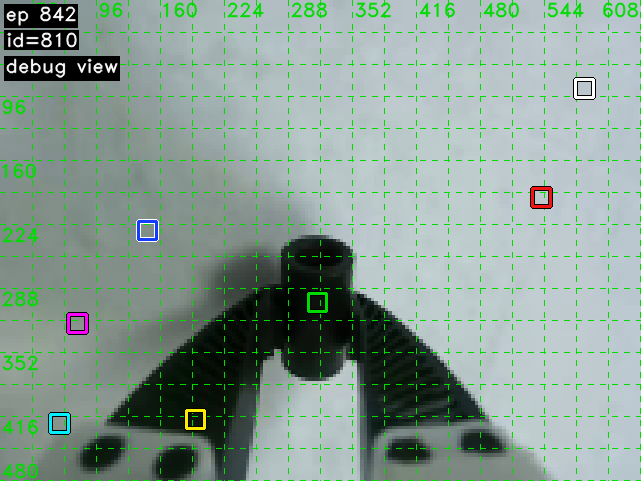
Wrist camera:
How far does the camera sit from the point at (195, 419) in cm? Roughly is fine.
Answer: 8cm, roughly.
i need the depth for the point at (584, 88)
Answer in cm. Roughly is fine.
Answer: It's about 15cm away.
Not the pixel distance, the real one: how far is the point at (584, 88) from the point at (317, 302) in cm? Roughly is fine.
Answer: My estimate is 12cm.
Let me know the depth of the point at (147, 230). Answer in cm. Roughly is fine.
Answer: 13cm from the camera.
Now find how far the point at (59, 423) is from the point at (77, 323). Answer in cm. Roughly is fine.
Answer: They're about 3cm apart.
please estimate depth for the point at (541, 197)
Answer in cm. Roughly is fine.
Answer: That's 15cm.
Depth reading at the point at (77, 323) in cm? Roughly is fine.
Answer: The point at (77, 323) sits about 12cm away.
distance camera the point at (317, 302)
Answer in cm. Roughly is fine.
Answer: Its depth is about 12cm.
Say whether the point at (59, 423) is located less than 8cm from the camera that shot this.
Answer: no
